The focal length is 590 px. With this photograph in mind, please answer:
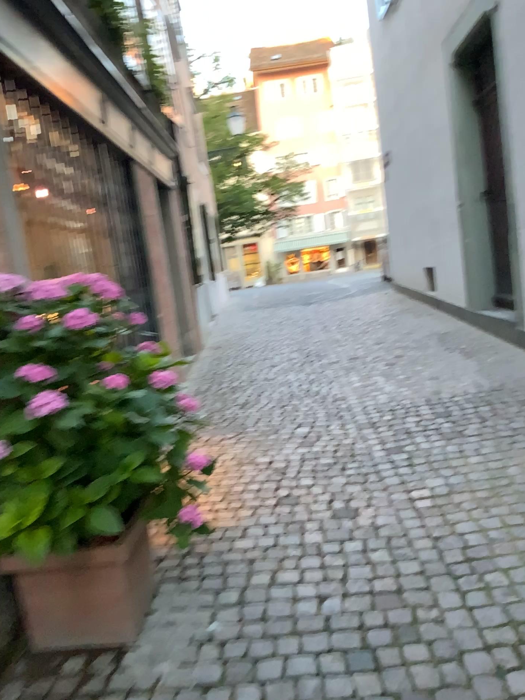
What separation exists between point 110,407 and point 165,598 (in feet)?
2.92

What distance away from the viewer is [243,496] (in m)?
3.24

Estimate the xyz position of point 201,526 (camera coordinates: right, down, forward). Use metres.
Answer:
(-0.30, 0.86, 2.91)

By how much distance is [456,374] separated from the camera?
16.2ft

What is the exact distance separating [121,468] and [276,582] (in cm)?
85

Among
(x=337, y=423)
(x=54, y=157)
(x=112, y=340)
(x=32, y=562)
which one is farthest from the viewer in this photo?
(x=337, y=423)

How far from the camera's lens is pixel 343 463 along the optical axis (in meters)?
3.53

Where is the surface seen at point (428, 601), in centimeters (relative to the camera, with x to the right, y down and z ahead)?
(60, 91, 216)

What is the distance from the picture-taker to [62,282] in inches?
87.8

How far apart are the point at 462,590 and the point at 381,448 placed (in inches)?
58.9

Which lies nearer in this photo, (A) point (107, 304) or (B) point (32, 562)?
(B) point (32, 562)

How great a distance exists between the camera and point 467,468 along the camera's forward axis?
10.4ft

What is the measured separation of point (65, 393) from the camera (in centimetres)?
186

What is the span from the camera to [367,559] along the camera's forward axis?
2.48 meters

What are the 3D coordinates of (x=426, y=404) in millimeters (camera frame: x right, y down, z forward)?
(1188, 396, 4325)

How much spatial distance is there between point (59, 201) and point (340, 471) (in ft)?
7.28

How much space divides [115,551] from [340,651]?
0.82m

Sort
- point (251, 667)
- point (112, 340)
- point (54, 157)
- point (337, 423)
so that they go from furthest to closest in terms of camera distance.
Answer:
point (337, 423), point (54, 157), point (112, 340), point (251, 667)

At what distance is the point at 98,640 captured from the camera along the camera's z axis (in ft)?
6.73

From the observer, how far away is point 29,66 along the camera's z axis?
2.99 metres

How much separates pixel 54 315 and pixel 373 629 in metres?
1.51

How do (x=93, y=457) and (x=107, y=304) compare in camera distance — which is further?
(x=107, y=304)

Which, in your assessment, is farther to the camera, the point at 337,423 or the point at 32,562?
the point at 337,423
